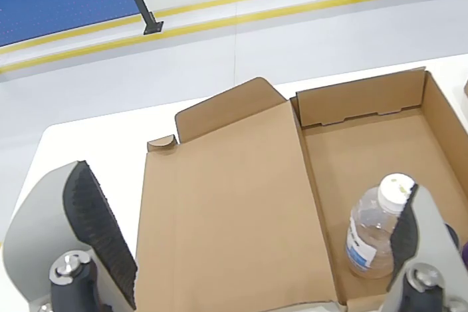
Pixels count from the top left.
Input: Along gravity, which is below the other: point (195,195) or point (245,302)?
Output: Point (195,195).
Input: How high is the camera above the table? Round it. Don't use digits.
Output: Forty-three centimetres.
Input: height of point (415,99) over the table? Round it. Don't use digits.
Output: Two centimetres.
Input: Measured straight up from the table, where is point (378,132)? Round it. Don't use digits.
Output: Zero centimetres.
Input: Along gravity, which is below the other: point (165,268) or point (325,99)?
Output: Point (165,268).
